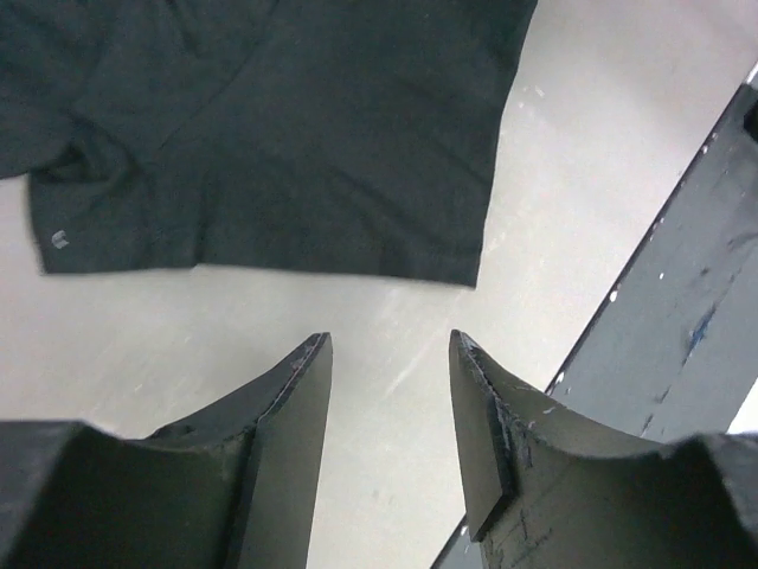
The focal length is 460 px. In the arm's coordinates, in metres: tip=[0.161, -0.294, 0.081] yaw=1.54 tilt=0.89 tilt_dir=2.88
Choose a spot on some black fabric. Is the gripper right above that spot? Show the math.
Black fabric: pixel (301, 135)
Going straight down, the gripper lands at: (350, 325)
Error right in the image ≈ -0.023 m
Error up in the image ≈ 0.082 m
Image right, in the arm's axes = (cos(yaw), sin(yaw)) = (cos(1.54), sin(1.54)) = (0.031, 1.000)
Image up, in the arm's axes = (-sin(yaw), cos(yaw)) = (-1.000, 0.031)
Move = error right × image right + error up × image up = -0.023 × (0.031, 1.000) + 0.082 × (-1.000, 0.031) = (-0.083, -0.020) m
Target = tip + move = (0.161, -0.294) + (-0.083, -0.020) = (0.078, -0.314) m
Length of the move = √((-0.083)² + (-0.020)²) = 0.085 m
Lined up (within 0.02 m)? 0.085 ≥ 0.02, so no
